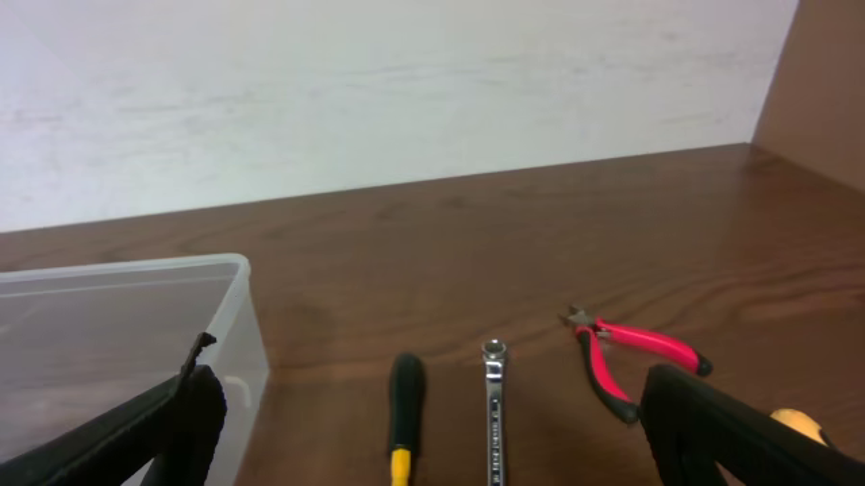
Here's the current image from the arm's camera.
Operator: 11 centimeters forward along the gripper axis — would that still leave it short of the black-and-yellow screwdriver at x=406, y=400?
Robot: Yes.
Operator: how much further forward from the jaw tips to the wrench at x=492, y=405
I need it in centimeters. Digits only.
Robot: 15.0
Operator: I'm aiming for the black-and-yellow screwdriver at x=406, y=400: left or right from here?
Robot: left
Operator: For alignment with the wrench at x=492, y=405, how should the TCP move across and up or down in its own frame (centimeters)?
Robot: right by 4.2 / down by 15.1
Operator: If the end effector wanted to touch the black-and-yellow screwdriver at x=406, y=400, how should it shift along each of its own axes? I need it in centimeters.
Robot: left by 1.6 / down by 14.7 / forward by 14.9
